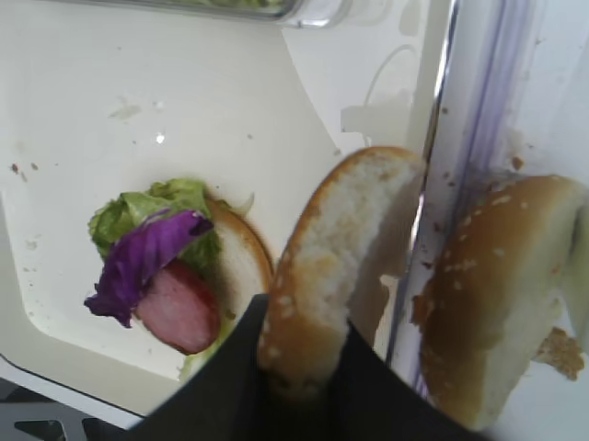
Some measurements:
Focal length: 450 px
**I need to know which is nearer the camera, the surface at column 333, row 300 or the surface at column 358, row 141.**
the surface at column 333, row 300

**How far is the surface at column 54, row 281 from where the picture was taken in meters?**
0.287 meters

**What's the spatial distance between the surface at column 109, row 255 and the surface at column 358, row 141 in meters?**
0.122 meters

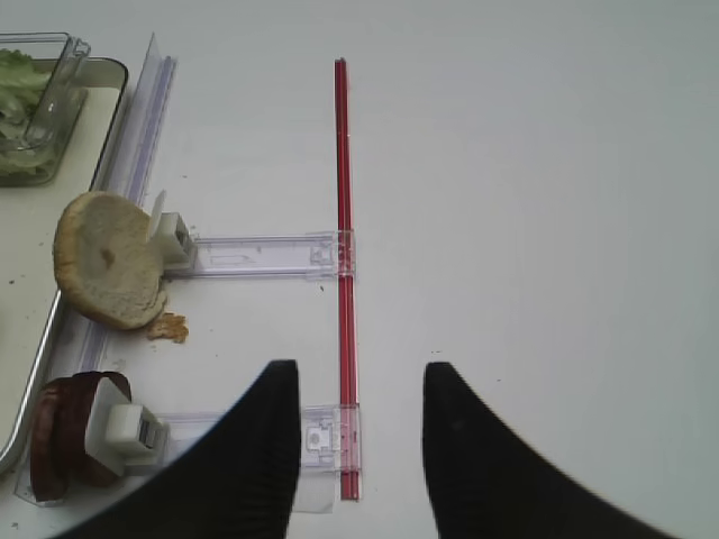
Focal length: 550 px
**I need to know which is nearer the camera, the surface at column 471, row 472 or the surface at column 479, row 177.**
the surface at column 471, row 472

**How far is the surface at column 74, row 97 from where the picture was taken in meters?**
0.480 meters

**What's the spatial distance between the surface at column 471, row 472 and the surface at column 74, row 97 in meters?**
0.509 meters

